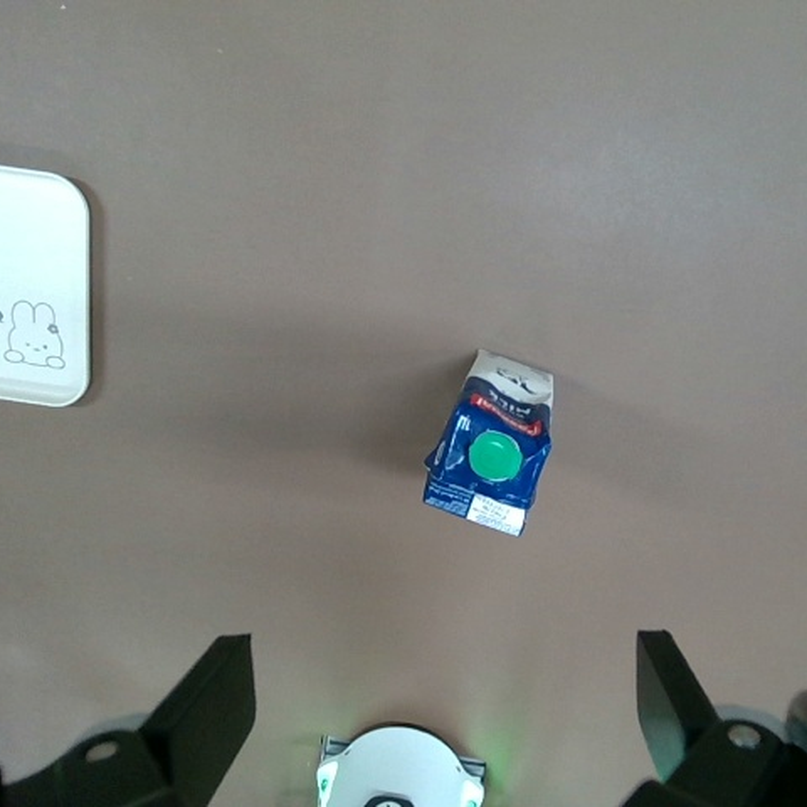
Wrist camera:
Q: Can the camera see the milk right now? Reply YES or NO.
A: YES.
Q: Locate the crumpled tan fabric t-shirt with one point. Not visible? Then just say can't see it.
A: can't see it
